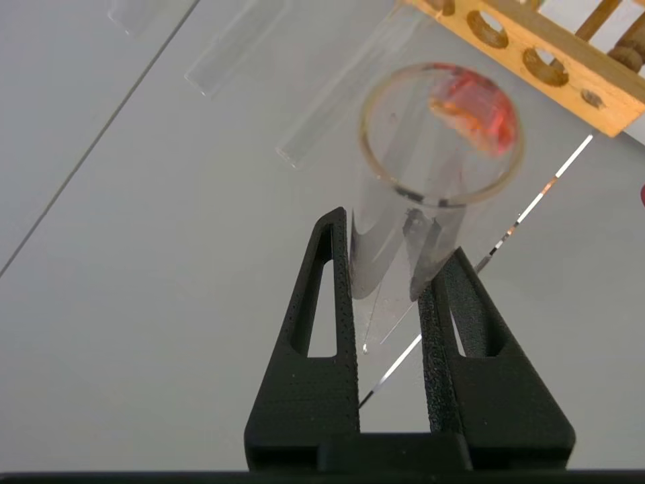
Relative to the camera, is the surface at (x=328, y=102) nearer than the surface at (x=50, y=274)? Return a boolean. true
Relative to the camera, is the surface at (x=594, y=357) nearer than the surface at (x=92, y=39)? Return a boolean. true
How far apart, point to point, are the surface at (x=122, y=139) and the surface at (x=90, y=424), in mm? 315 mm
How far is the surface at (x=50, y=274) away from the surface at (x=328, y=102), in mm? 361 mm
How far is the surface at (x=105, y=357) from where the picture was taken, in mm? 482 mm
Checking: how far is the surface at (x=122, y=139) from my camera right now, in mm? 481 mm
